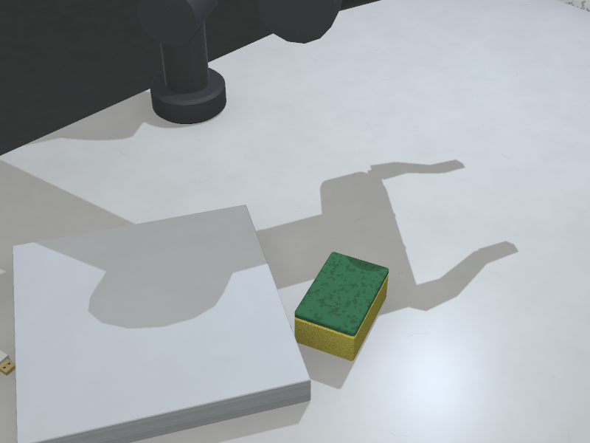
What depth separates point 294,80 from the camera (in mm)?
1116

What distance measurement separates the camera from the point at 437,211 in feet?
2.96

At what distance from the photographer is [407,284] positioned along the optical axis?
2.676ft

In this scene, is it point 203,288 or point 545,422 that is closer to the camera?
point 545,422

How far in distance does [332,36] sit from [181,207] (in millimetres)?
439

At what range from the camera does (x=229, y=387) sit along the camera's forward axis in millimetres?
683

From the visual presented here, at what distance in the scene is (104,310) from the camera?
2.463 feet

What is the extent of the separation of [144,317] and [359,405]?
21.0cm

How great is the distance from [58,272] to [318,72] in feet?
1.65

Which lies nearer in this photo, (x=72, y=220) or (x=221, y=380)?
(x=221, y=380)

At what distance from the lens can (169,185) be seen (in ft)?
3.08

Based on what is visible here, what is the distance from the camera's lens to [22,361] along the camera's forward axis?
70.5 centimetres

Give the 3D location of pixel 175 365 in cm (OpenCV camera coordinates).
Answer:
(-10.3, 12.4, 70.1)

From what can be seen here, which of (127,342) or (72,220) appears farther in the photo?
(72,220)

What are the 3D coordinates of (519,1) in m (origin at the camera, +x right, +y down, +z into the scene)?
(0.359, -0.352, 1.300)

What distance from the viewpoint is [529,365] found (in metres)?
0.74

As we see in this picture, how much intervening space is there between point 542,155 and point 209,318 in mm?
476
